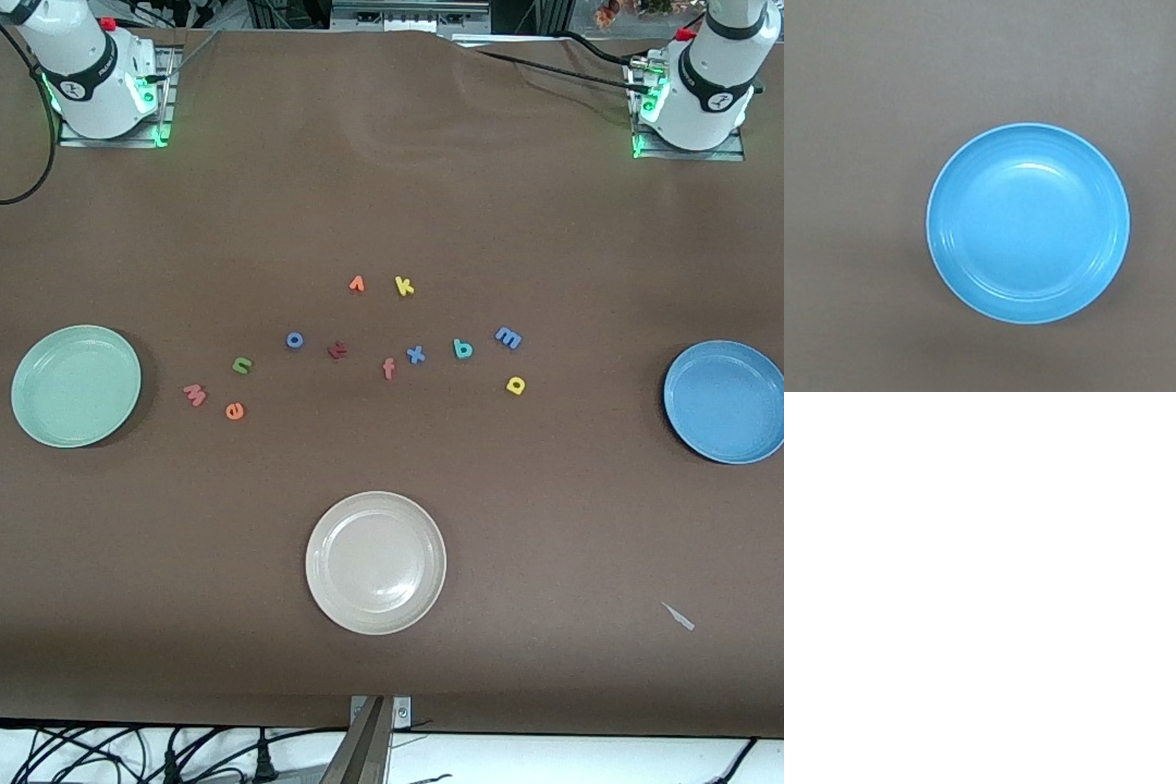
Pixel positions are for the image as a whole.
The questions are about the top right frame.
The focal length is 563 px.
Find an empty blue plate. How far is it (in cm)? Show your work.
Location: (1027, 223)
Opposite edges: (926, 223), (1130, 223)
Size in the image = 1130 - 926 = 204 px
True size ≈ 19.8 cm
Depth = focal length · true size / size in the image = 563 · 19.8 / 204 = 54.6 cm
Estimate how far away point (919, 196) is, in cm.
56.4
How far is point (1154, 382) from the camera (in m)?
0.61
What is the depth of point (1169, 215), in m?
0.56
